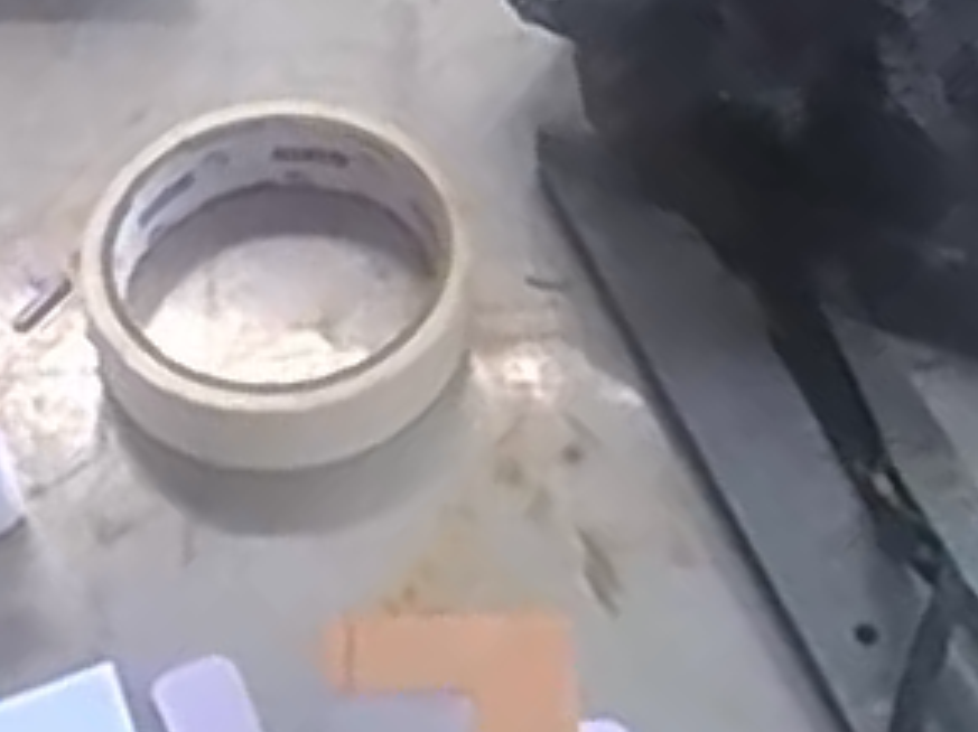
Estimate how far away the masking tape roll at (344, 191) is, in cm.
46.3
